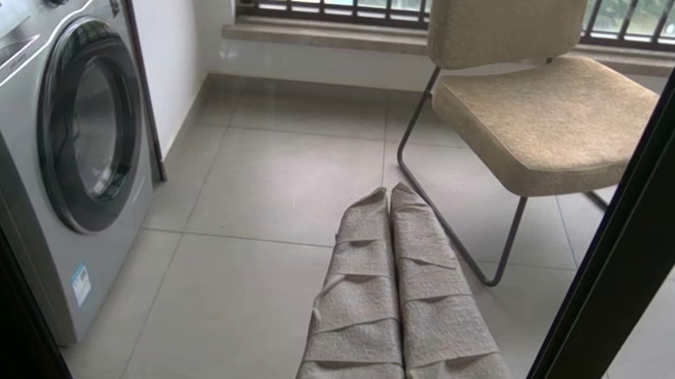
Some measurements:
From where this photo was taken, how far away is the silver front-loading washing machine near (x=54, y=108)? About 1.11 m
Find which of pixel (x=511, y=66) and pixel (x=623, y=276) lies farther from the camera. Pixel (x=511, y=66)
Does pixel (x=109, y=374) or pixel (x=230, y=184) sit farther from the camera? Pixel (x=230, y=184)
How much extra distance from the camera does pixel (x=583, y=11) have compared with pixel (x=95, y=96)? About 0.47 m
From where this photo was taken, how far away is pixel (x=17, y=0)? About 1.03 m
